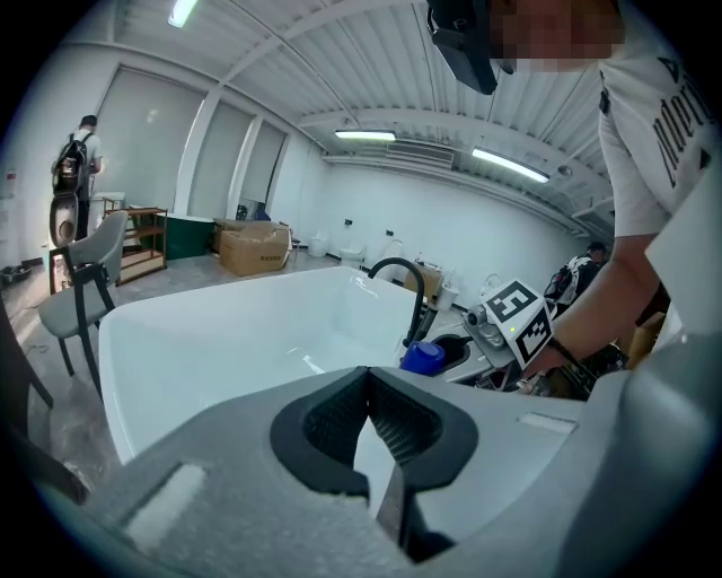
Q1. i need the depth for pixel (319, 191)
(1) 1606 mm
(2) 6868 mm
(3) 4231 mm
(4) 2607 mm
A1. (3) 4231 mm

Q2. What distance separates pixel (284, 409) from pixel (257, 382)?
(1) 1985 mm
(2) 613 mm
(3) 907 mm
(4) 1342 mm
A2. (3) 907 mm

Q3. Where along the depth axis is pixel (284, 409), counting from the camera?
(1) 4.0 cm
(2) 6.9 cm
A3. (2) 6.9 cm

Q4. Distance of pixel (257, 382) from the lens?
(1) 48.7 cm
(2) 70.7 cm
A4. (2) 70.7 cm

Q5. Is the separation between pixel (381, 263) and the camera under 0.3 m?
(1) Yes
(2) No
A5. (2) No

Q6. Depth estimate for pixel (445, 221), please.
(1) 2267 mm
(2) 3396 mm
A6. (2) 3396 mm

